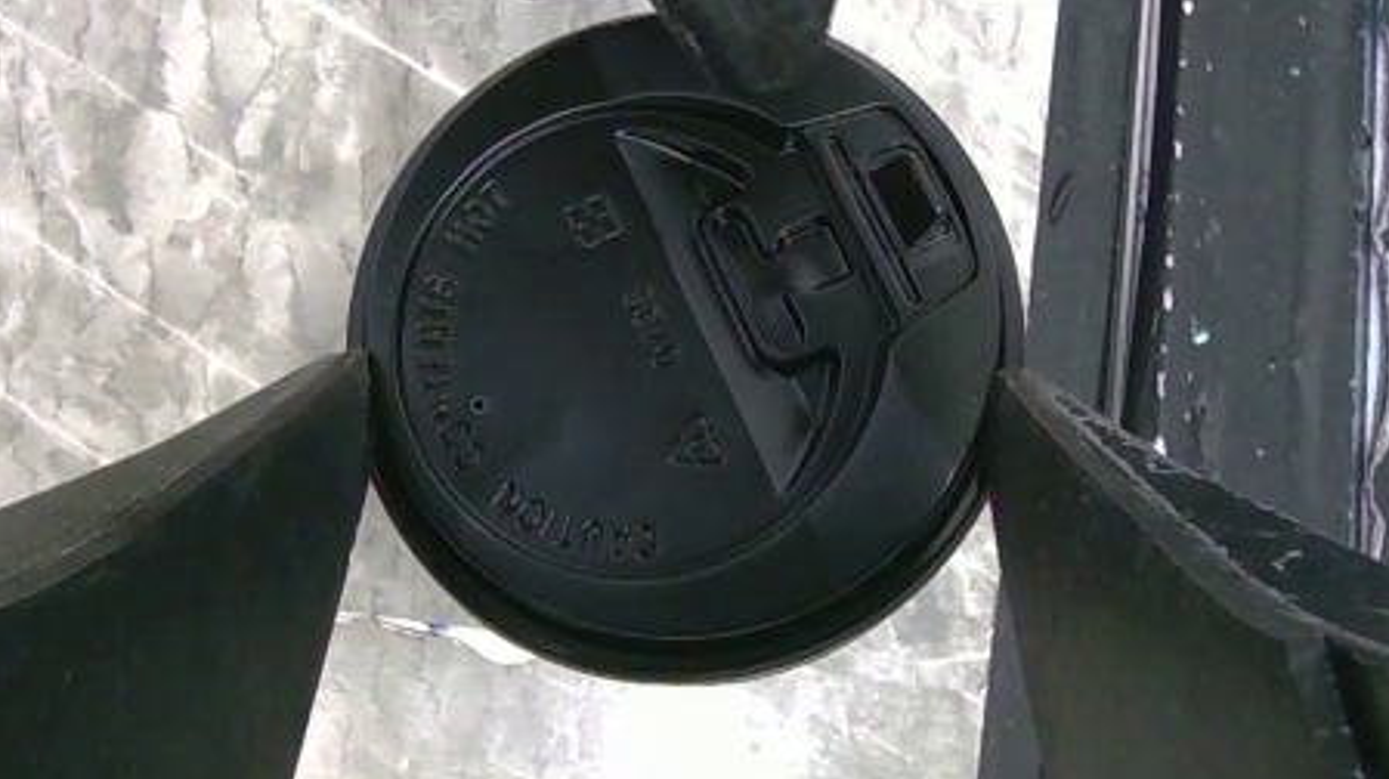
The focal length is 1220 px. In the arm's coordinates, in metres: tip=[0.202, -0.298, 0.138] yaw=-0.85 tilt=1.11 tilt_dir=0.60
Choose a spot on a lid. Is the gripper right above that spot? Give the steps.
Lid: pixel (685, 329)
Going straight down, the gripper lands at: (677, 395)
Offset right in the image ~ 0.000 m
Offset up in the image ~ 0.008 m
Image right, in the arm's axes = (cos(yaw), sin(yaw)) = (cos(-0.85), sin(-0.85)) = (0.660, -0.751)
Image up, in the arm's axes = (-sin(yaw), cos(yaw)) = (0.751, 0.660)
Move = offset right * image right + offset up * image up = 0.000 * (0.660, -0.751) + 0.008 * (0.751, 0.660) = (0.006, 0.005) m
Target = tip + move = (0.202, -0.298) + (0.006, 0.005) = (0.208, -0.293) m
Distance to move = sqrt(0.006**2 + 0.005**2) = 0.008 m
Lined up (within 0.02 m)? 0.008 < 0.02, so yes
